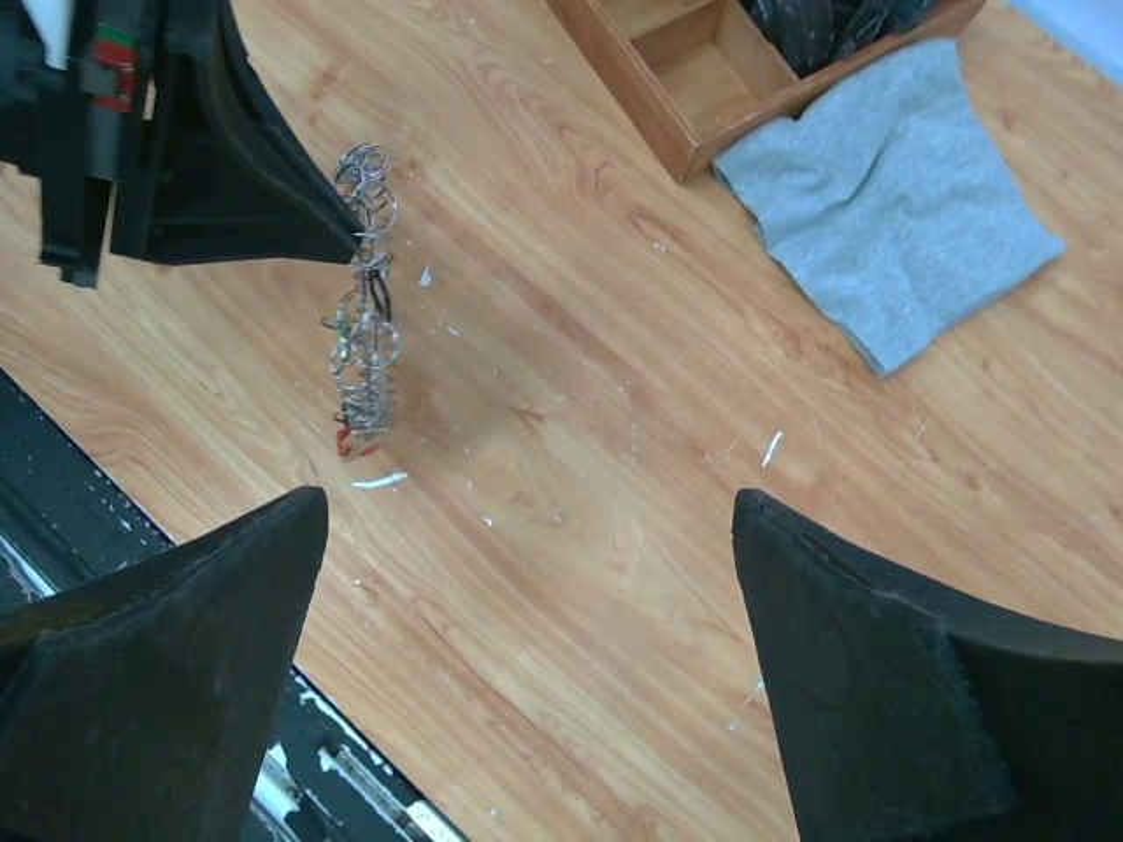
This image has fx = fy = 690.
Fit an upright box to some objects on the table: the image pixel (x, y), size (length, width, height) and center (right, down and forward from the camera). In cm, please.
1. gray cloth: [888, 202]; [18.4, 18.0, 4.1]; [23.0, -14.9, 46.5] cm

